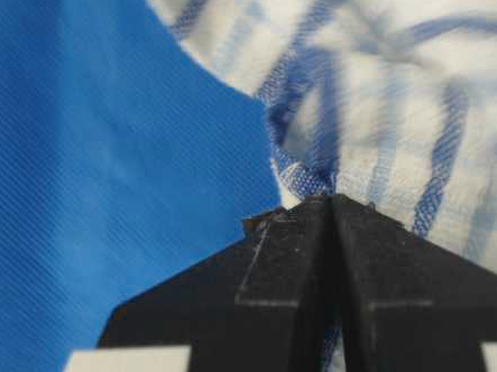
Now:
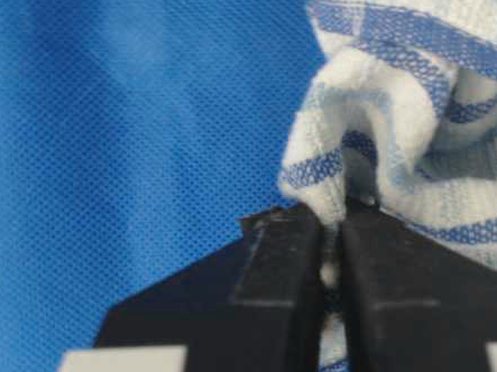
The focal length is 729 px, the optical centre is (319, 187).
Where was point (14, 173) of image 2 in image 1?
out of view
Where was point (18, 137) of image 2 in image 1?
out of view
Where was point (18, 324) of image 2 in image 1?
out of view
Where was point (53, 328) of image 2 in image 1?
out of view
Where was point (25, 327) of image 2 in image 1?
out of view
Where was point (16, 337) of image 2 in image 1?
out of view
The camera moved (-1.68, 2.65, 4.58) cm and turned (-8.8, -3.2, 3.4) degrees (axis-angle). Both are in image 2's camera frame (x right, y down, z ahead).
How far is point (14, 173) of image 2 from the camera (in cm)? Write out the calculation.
Same point in image 1: out of view, so can't triangulate
Estimated depth ≈ 16.8 cm
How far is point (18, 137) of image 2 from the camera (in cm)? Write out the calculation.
Same point in image 1: out of view, so can't triangulate
Estimated depth ≈ 16.7 cm
